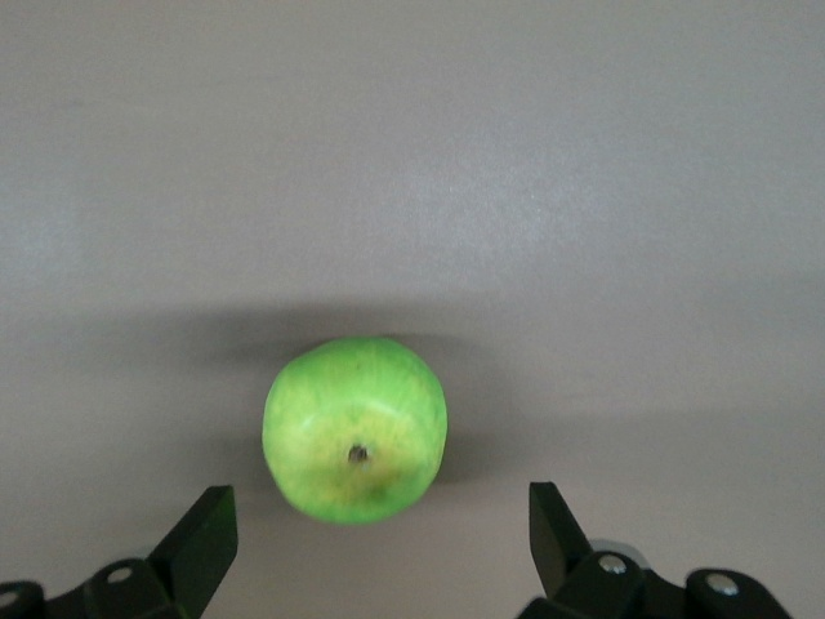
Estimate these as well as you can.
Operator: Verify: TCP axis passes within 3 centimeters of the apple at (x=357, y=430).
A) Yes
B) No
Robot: A
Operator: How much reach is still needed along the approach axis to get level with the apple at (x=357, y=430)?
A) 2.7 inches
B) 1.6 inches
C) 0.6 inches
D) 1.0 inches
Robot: D
